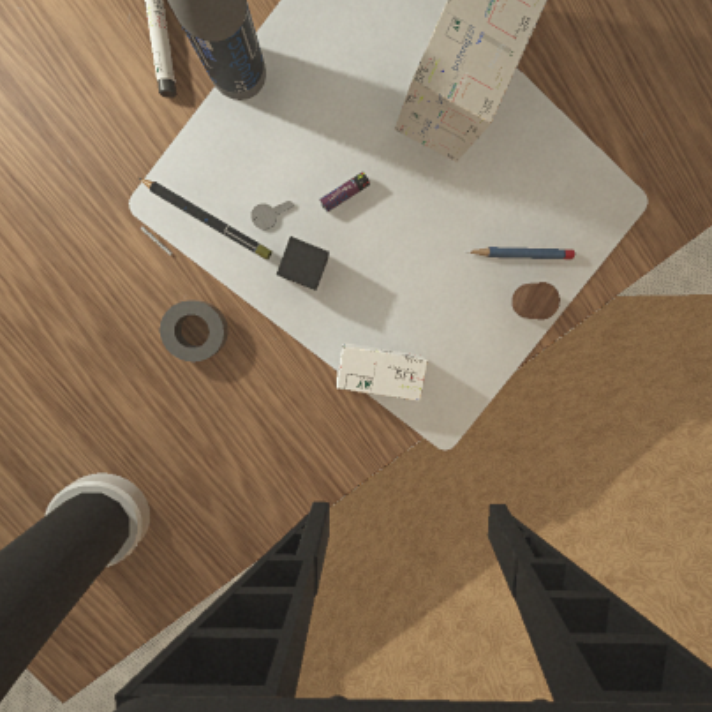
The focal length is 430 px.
Could you say whether the block near (x=304, y=263) or the pencil near (x=207, y=219) is closer to the end effector tips?
the block

Could you say whether the spot at (x=80, y=420) or the box near (x=381, y=372) is closer to the end effector tips?
the box near (x=381, y=372)

Relative to where the hand is now, is the pen near (x=526, y=252) left or right?
right

Find: distance between gripper tips and the spot at (x=129, y=365).
around 14.7 inches

Distance of the battery near (x=344, y=192) from the gripper fingertips?
around 13.2 inches

Can you see if the roll of tape near (x=177, y=339) is left of the fingertips? (Y/N)
Y

In the wrist camera image, what side-to-side and up-down translation aligns the tool tip with the cylinder near (x=536, y=300)?
right by 5.6 inches / up by 2.5 inches

